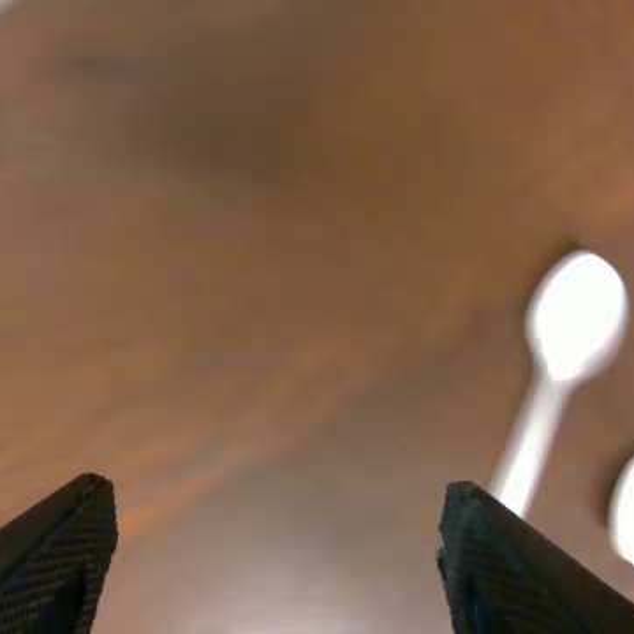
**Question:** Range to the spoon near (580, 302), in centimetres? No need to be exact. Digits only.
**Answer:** 32

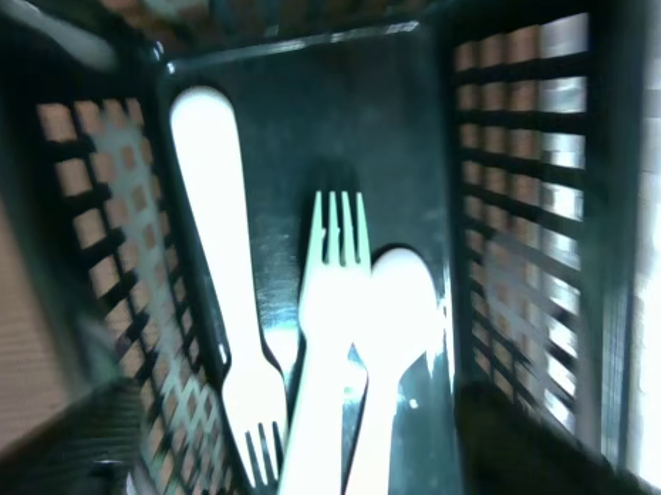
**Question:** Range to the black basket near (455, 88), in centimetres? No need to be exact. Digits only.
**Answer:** 16

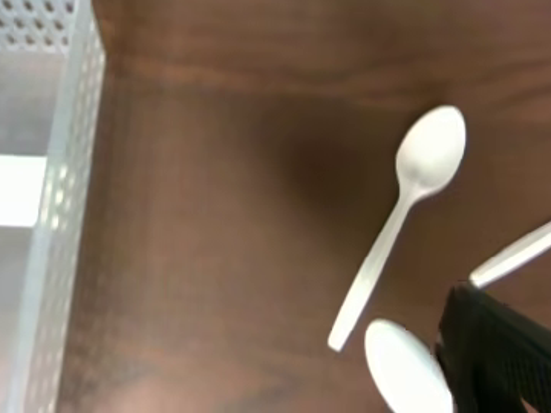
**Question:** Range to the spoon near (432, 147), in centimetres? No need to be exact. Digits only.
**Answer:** 31

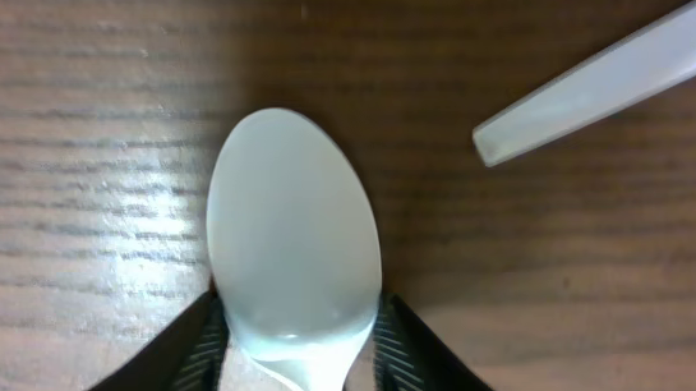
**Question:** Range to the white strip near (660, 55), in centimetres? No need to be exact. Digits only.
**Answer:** 7

